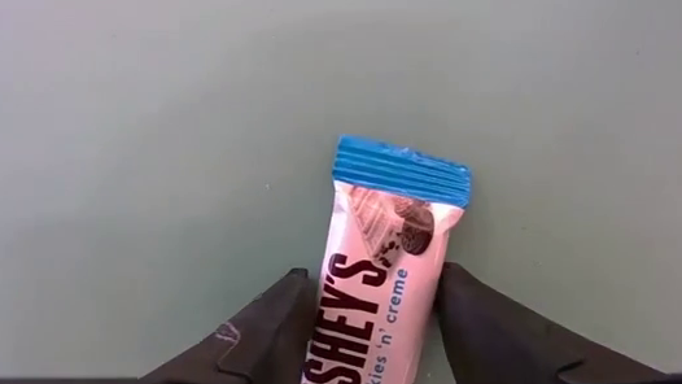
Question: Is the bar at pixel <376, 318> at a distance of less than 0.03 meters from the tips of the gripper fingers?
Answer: yes

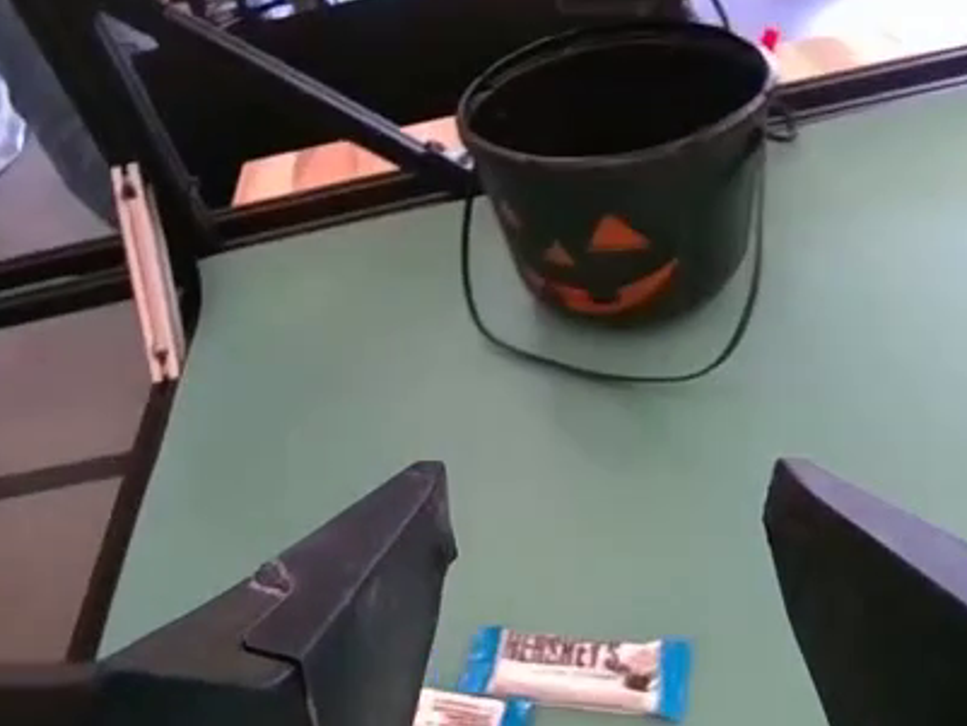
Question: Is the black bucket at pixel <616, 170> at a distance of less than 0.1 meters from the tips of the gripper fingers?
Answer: no

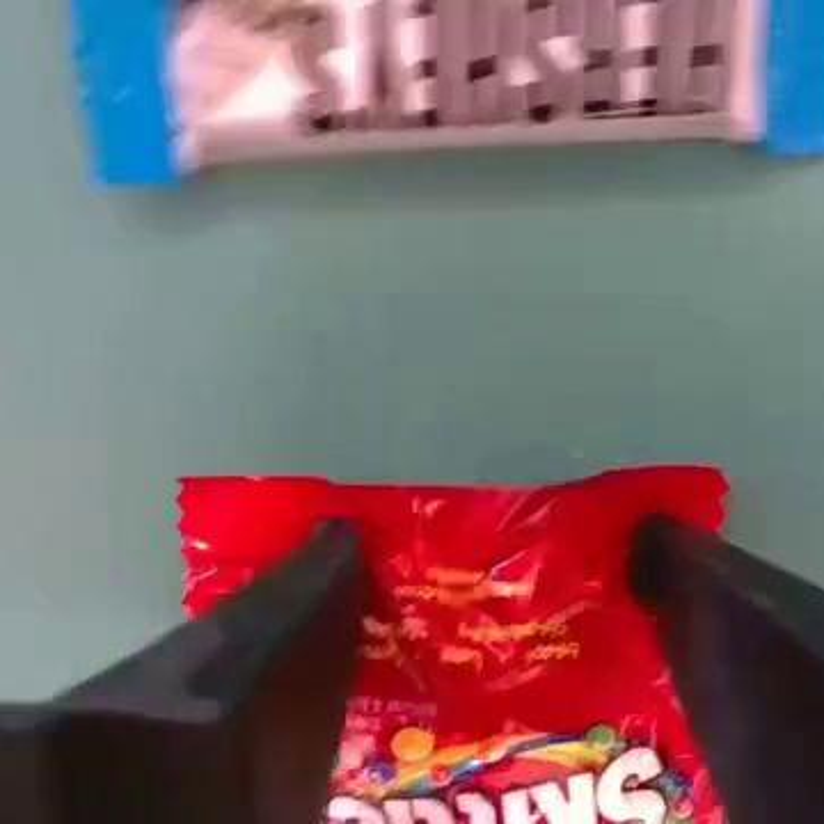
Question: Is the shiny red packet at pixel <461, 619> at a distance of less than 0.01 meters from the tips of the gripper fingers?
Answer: no

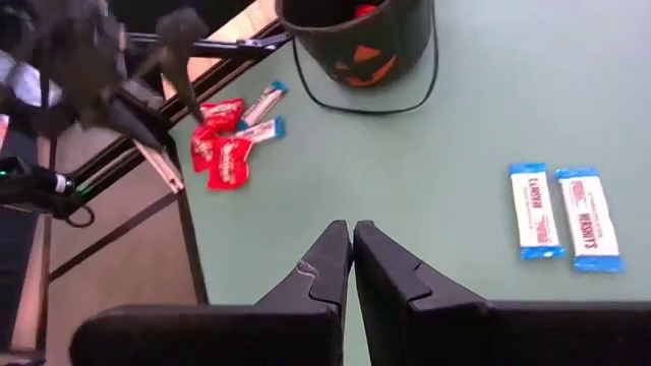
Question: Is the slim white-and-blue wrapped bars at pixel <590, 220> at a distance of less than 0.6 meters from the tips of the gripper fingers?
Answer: yes

